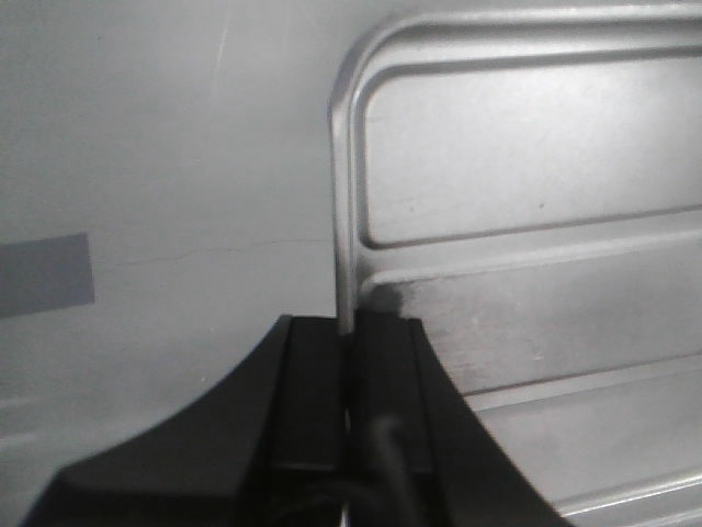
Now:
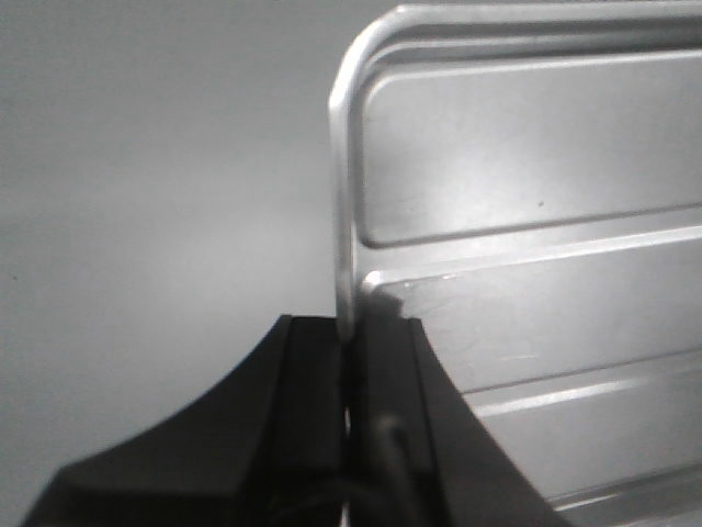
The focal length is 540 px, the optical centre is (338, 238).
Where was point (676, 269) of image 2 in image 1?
[668, 267]
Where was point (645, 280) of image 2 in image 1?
[638, 278]
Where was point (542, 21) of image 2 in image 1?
[535, 24]
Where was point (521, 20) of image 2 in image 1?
[515, 23]
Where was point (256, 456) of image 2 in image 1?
on the gripper
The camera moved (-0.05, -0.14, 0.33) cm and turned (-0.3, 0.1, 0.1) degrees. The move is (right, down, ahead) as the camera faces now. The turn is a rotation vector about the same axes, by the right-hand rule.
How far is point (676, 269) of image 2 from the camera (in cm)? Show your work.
In image 1: (668, 267)
Lens distortion: small
Without the rotation = (668, 267) rotated by (0.3, -0.1, -0.1) degrees = (667, 264)
Disparity in x = 667 - 676 = -9 px, too small to triangulate
Depth by eye ~ 15.0 cm
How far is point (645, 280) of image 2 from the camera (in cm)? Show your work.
In image 1: (638, 278)
Lens distortion: small
Without the rotation = (638, 278) rotated by (0.3, -0.1, -0.1) degrees = (637, 275)
Disparity in x = 637 - 645 = -8 px, too small to triangulate
Depth by eye ~ 14.9 cm
